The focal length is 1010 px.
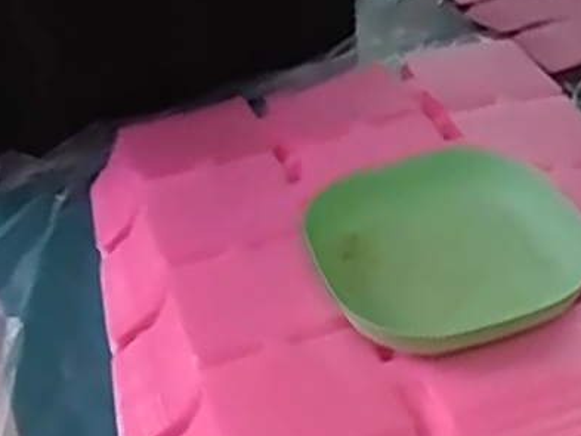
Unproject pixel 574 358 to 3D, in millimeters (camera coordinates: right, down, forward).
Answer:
(142, 70, 499)

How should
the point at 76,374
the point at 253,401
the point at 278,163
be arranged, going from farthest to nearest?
the point at 278,163 > the point at 76,374 > the point at 253,401

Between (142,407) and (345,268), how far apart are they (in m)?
0.14

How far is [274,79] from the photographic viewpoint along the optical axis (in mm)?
735

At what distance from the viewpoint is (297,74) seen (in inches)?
29.18

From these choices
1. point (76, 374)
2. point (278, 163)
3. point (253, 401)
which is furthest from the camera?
point (278, 163)

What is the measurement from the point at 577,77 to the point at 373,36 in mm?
160

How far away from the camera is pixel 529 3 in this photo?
872 millimetres

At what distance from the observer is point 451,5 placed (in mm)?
893

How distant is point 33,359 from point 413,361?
0.22 meters

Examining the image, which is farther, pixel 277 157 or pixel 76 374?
pixel 277 157

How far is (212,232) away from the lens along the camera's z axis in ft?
1.99

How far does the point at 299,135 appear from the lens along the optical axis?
0.68 m

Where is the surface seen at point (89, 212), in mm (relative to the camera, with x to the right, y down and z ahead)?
(-132, -4, 670)

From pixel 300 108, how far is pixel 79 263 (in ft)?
0.62

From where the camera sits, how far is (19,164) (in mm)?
712

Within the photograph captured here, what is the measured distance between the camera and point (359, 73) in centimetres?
72.4

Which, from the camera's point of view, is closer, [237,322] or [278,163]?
[237,322]

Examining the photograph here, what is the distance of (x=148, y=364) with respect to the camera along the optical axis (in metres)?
0.55

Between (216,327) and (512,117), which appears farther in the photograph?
(512,117)

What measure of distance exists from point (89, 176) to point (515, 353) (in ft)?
1.10

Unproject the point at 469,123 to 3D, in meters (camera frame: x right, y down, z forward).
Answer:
(0.124, -0.065, 0.699)

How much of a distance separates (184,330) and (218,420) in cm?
6.9
